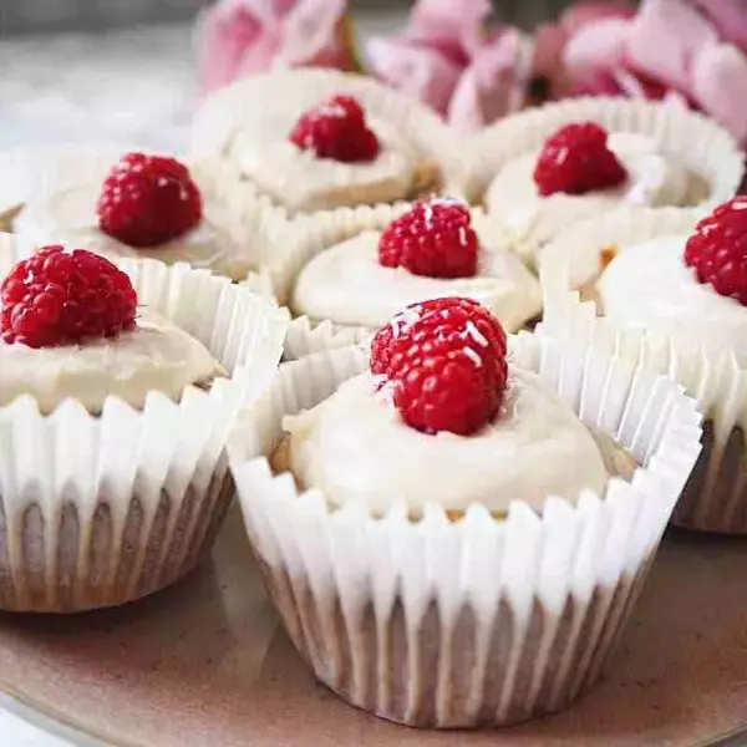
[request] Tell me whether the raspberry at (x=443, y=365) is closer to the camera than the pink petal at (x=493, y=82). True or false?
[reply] True.
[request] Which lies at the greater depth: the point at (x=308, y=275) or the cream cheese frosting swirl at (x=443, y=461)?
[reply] point at (x=308, y=275)
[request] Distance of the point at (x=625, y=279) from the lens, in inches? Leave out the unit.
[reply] 14.9
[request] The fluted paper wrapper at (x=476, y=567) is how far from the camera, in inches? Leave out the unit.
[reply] 11.7
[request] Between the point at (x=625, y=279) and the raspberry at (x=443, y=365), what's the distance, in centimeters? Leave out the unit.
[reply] 8.2
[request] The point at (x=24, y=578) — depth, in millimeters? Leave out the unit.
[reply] 329
